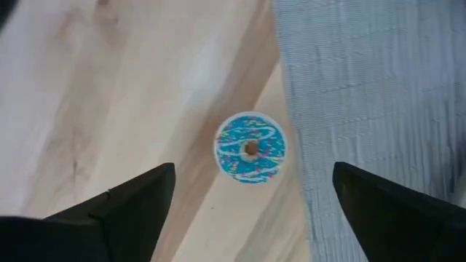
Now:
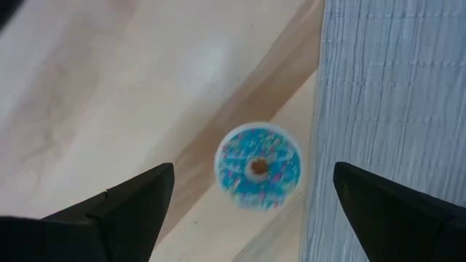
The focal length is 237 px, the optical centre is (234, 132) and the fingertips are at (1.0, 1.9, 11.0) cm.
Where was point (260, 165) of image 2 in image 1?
[251, 146]
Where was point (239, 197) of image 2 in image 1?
[240, 175]
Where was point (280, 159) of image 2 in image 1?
[265, 136]
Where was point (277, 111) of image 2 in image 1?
[256, 101]
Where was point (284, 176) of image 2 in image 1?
[272, 149]
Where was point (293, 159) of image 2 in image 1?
[276, 134]
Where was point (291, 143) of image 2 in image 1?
[271, 122]
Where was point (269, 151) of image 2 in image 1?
[254, 133]
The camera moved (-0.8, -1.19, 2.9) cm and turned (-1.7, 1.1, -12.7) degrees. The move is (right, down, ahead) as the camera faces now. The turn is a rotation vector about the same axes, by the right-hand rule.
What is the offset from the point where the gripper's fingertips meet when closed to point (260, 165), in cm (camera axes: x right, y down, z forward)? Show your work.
Match in image 1: (251, 146)
Lens distortion: small
Without the rotation = (251, 146) rotated by (1.7, -1.1, 12.7) degrees = (244, 142)
Shift in y = 142 - 165 = -23 px
Pixels from centre = 142 - 132 = 10 px
Depth = (focal length × move down - pixels from centre × move ahead) / shift = (237 × (-1.19) - 10 × 2.9) / (-23) = (-282.03 - 29) / (-23) = -311.03 / (-23) = 13.5 cm
Right of the camera = (x - centre x) × depth / focal length = (260 - 234) × 13.5 / 237 = 1.5 cm
Down from the camera = (y - centre y) × depth / focal length = (165 - 132) × 13.5 / 237 = 1.9 cm
Offset = (right, down, depth) - fingertips = (1.5, 1.9, 13.5) - (1.0, 1.9, 11.0) = (0.5, 0.0, 2.5) cm
Between the fingers? no
